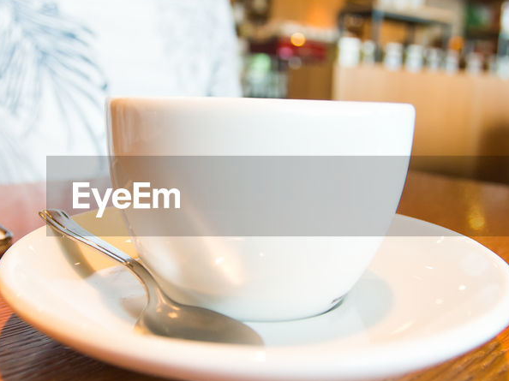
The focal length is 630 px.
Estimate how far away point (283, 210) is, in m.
0.18
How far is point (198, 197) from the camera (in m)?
0.18
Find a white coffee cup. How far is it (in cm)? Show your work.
Location: (260, 196)
Edge pixels: (113, 185), (398, 198)
Span in pixels = sqrt((398 - 113)**2 + (198 - 185)**2) = 285 px
Actual span ~ 8.3 cm
Distance = focal length * actual span / span in pixels = 630 * 8.3 / 285 = 18.3 cm
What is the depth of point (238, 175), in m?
0.18
